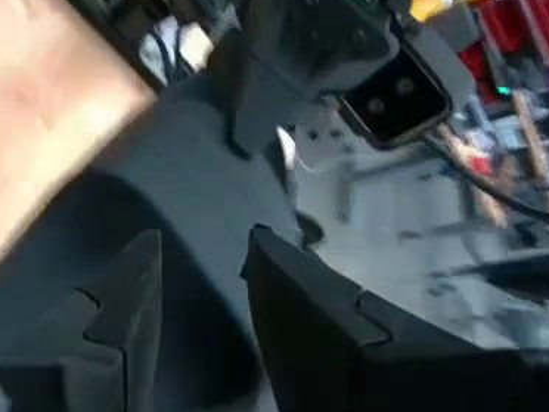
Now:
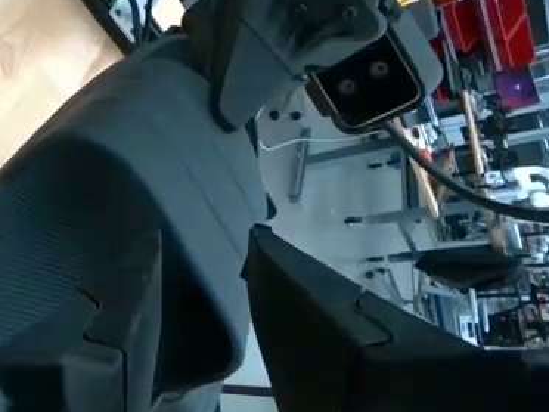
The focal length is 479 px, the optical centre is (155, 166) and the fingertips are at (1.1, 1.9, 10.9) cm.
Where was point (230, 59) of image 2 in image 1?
[243, 93]
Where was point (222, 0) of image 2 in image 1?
[237, 38]
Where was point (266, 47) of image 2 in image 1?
[278, 78]
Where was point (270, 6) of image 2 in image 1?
[279, 39]
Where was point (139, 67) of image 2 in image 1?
[163, 107]
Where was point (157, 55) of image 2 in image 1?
[181, 95]
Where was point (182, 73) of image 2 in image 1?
[199, 109]
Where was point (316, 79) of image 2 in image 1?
[344, 100]
